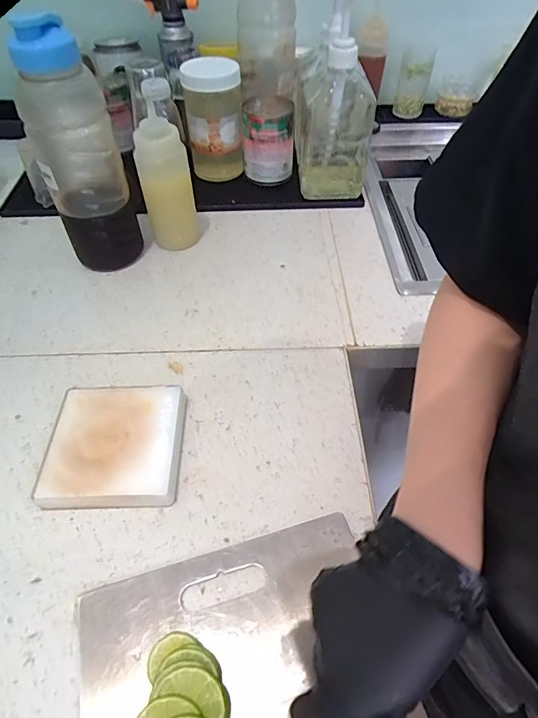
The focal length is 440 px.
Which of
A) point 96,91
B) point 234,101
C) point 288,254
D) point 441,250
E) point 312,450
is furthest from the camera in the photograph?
point 234,101

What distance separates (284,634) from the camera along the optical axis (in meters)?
0.34

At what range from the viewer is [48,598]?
0.35m

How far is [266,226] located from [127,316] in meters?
0.26

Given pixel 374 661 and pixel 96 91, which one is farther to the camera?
pixel 96 91

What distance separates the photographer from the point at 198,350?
0.52m

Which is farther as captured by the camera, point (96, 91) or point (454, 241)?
point (96, 91)

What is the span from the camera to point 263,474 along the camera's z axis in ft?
1.38

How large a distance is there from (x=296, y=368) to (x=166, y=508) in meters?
0.20

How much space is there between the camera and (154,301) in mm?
575

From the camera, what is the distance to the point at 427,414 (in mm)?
293

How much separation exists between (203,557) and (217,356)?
0.22 metres

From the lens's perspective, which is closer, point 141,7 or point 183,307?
point 183,307

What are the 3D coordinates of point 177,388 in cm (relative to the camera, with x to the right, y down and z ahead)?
(-9.6, 3.1, 45.8)

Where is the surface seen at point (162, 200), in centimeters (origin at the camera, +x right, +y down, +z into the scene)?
(-15.2, -22.6, 62.3)

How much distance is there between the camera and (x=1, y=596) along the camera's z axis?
352 mm

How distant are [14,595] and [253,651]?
197 millimetres

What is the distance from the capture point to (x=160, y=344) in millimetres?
524

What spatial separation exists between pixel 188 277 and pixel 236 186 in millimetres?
217

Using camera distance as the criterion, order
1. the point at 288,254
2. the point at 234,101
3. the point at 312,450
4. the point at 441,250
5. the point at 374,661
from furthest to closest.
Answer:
the point at 234,101 > the point at 288,254 > the point at 312,450 > the point at 441,250 > the point at 374,661

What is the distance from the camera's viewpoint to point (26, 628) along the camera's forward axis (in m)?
0.34

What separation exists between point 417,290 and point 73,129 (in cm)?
44.7

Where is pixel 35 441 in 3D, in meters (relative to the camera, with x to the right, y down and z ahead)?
(-0.238, 0.084, 0.443)
